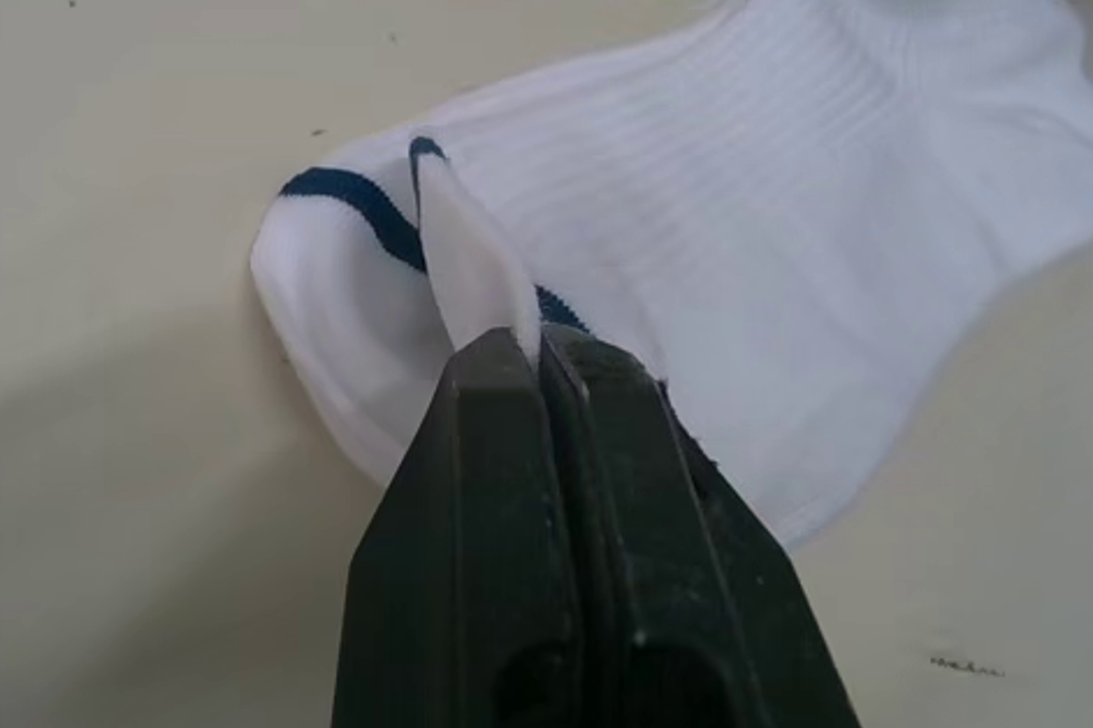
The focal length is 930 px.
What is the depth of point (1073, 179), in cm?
21.7
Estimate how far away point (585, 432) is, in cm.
7.0
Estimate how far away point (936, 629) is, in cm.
14.1
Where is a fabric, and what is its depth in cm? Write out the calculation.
Position in the image: (776, 198)
Endpoints: (626, 49), (843, 504)
Apparent size = sqrt((843 - 626)**2 + (504 - 49)**2) = 504 px
Physical size ~ 9.4 cm
Depth = focal length * physical size / apparent size = 930 * 9.4 / 504 = 17.3 cm
